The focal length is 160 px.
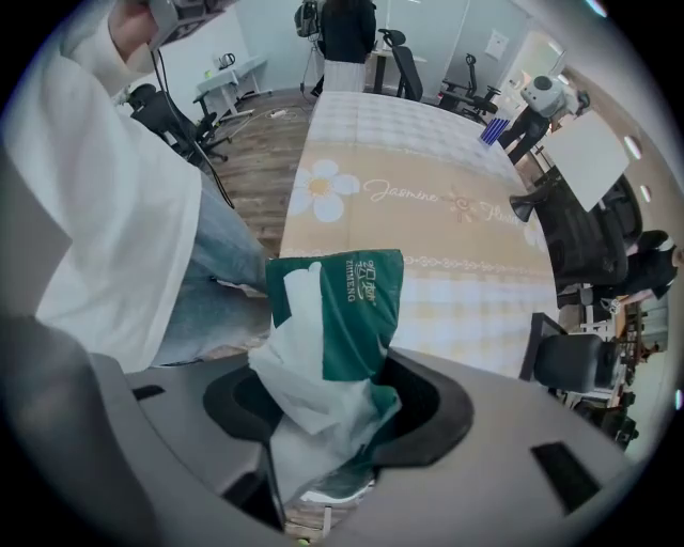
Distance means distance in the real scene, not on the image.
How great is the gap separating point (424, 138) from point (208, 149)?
2.296 m

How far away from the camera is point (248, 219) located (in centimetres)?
121.3

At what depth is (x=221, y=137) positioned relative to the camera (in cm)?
155.9

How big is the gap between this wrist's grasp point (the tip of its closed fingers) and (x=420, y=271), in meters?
0.250

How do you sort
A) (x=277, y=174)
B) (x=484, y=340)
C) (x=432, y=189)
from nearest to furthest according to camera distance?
(x=484, y=340), (x=432, y=189), (x=277, y=174)

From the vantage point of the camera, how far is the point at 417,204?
32.6 centimetres

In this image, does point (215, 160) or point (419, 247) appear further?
point (215, 160)

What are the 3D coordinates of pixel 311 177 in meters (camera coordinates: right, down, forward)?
(-0.064, -0.213, 0.341)

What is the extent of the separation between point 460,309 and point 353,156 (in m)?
0.427

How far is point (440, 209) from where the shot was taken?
1.065 ft

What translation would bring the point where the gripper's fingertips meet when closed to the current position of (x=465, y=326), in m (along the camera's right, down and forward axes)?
(0.256, 0.059, 0.157)

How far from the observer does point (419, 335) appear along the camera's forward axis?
0.263 m

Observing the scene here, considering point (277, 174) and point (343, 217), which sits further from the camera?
point (277, 174)

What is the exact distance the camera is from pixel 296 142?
4.732 feet

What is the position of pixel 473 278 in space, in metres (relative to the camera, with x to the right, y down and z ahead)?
(0.286, 0.018, 0.286)

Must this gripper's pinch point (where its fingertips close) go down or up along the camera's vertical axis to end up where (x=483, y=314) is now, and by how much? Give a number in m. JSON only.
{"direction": "down", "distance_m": 0.041}

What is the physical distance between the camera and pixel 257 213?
1.226m

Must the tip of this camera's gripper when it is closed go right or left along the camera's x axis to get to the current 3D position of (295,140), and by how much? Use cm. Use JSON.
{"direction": "left", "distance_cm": 47.1}

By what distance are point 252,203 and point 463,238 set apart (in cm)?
148.5

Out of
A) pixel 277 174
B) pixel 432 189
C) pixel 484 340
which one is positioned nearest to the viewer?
pixel 484 340

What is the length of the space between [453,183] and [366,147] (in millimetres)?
252

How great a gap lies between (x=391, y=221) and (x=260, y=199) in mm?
1336

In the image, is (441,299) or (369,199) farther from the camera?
(369,199)

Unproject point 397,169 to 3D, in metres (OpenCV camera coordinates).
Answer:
(0.143, -0.250, 0.351)

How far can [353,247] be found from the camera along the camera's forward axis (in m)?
0.302

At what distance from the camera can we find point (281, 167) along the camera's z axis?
134.6cm

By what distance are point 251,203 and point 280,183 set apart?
311mm
